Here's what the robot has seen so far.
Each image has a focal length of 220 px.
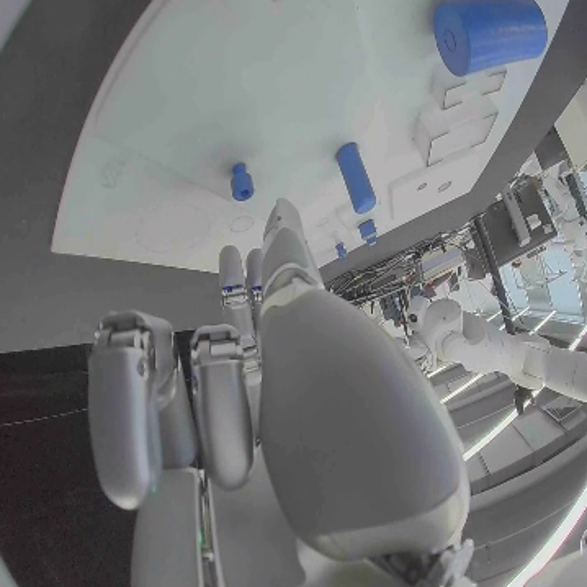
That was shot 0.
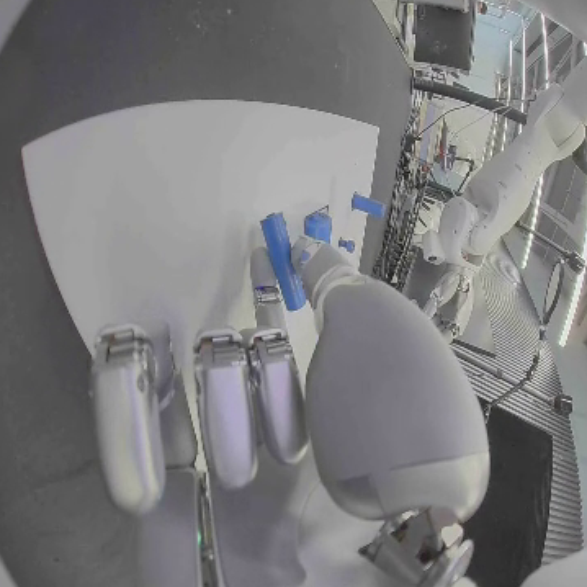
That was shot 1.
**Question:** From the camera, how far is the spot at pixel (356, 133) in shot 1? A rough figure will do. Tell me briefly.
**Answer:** 245 millimetres or so.

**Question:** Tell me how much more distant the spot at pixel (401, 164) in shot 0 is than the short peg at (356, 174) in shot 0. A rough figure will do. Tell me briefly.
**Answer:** 52 millimetres more distance.

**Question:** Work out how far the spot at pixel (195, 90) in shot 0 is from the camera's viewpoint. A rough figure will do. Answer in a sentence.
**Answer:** The depth is 79 millimetres.

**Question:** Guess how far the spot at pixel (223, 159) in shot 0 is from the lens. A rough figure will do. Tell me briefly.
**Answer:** Maybe 121 millimetres.

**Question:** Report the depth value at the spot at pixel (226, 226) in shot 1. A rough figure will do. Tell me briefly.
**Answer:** Depth: 129 millimetres.

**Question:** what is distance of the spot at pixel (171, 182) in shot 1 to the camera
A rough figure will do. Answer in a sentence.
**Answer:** The spot at pixel (171, 182) in shot 1 sits about 92 millimetres away.

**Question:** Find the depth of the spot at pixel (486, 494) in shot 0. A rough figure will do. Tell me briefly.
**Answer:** Maybe 1685 millimetres.

